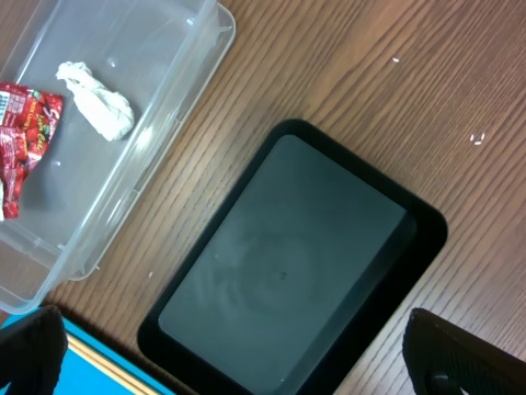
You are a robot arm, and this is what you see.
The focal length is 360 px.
Which direction, right or left, in the image should the white tissue be carried to place it onto the red wrapper?
=> left
If the white tissue is going to bump into the red wrapper by moving sideways, it has to move which way in the picture, right or left?
=> left
